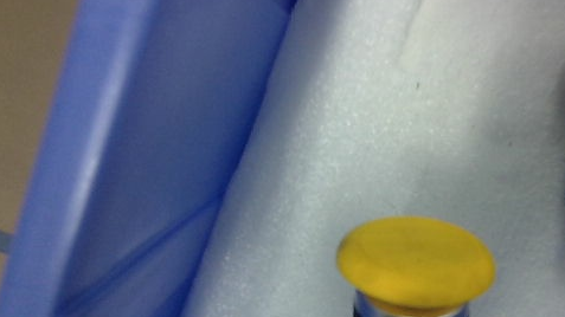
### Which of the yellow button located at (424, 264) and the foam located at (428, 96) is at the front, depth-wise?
the yellow button

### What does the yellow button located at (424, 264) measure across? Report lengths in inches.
1.5 inches

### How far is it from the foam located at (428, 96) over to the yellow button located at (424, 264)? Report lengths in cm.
8.4 centimetres

